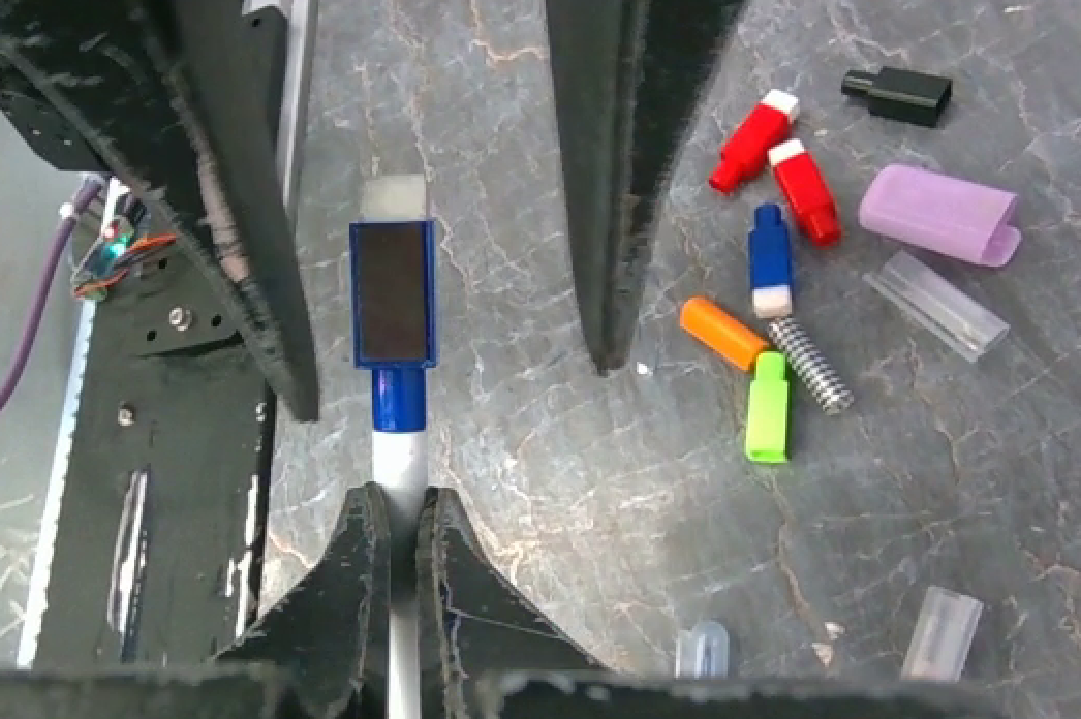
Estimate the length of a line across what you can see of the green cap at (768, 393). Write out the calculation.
Real span ≈ 3.6 cm
Endpoints: (765, 461), (770, 351)
Apparent span = √((770 − 765)² + (461 − 351)²) = 110 px
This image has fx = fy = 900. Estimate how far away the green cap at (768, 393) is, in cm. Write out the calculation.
Depth = focal length × real span / apparent span = 900 × 3.6 / 110 = 29.5 cm
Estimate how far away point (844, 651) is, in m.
0.260
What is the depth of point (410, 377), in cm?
14.2
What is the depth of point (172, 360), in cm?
42.8
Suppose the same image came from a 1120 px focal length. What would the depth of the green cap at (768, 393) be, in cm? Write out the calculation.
Depth = focal length × real span / apparent span = 1120 × 3.6 / 110 = 36.7 cm
